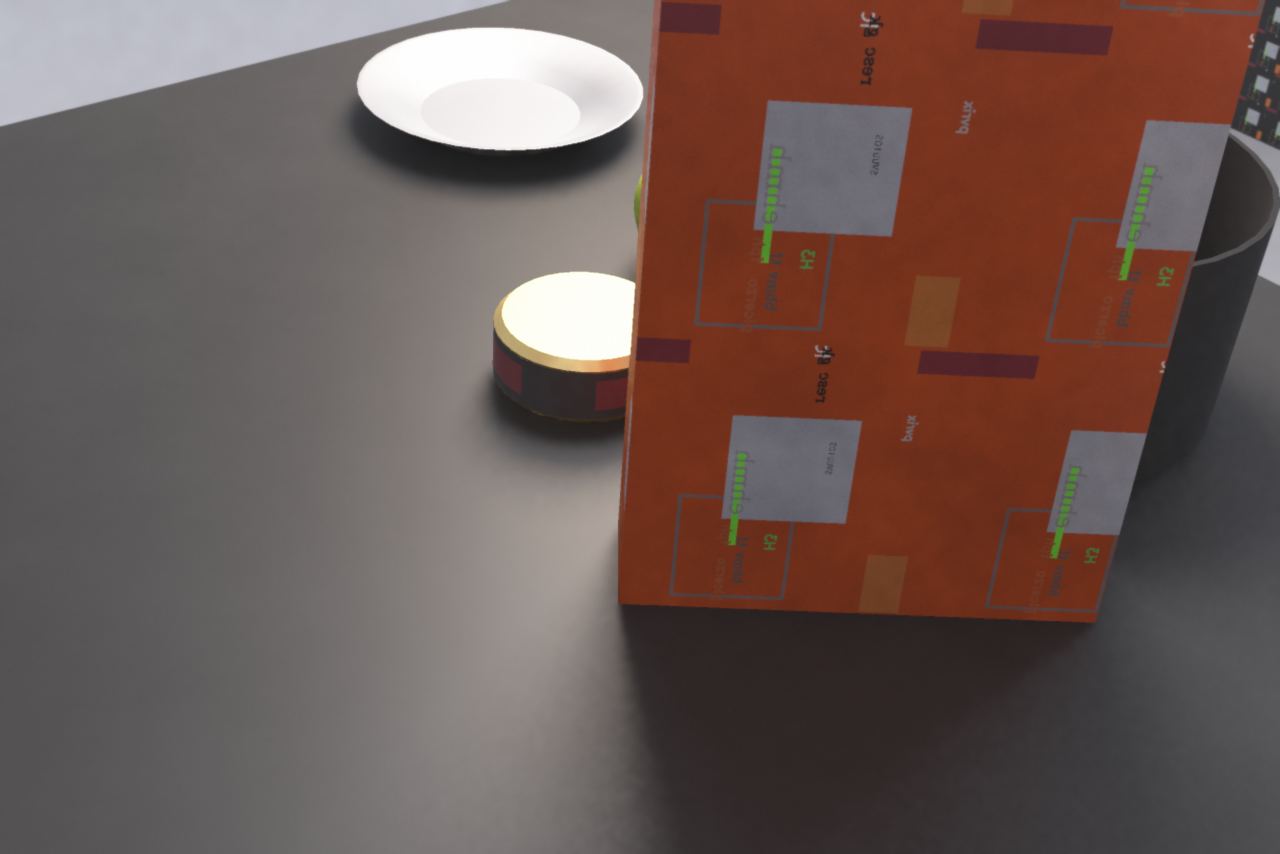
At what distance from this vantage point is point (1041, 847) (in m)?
0.64

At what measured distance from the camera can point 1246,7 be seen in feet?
1.94

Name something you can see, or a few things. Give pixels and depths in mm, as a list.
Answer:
- plate (499, 90): 1113 mm

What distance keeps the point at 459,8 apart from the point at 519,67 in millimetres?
2248

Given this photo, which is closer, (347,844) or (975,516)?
(347,844)

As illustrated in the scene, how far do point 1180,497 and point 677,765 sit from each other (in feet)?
0.96

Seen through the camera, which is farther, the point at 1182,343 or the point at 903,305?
the point at 1182,343

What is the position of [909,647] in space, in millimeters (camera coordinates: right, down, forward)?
(107, 88, 725)

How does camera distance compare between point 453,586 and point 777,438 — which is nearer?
point 777,438

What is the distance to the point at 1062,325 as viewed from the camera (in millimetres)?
660

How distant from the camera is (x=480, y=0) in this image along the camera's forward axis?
10.949 feet

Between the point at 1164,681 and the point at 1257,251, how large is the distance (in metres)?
0.20

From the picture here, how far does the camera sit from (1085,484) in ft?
2.30

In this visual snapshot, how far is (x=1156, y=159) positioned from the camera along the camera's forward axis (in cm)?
62.1

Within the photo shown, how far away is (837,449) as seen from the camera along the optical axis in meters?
0.69

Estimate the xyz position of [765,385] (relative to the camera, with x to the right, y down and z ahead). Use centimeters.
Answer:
(4.7, -1.5, 67.3)

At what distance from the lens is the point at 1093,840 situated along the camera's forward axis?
64.7cm

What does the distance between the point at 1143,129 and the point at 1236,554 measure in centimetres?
24.8
